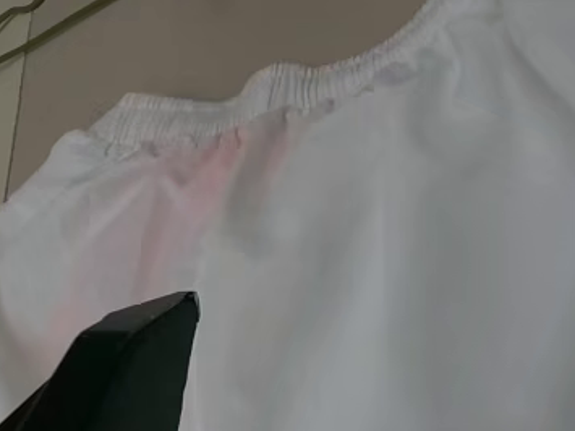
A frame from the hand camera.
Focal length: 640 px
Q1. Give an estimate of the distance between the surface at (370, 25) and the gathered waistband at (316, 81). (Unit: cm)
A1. roughly 3.5 cm

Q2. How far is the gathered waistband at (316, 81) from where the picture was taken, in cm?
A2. Depth: 26.4 cm.

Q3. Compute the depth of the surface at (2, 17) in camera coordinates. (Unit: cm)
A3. I'd estimate 48.6 cm.

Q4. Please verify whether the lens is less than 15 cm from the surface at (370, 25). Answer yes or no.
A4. No.

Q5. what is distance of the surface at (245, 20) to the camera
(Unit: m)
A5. Roughly 0.322 m from the viewpoint.

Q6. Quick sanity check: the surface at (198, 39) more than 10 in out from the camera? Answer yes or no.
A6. Yes.

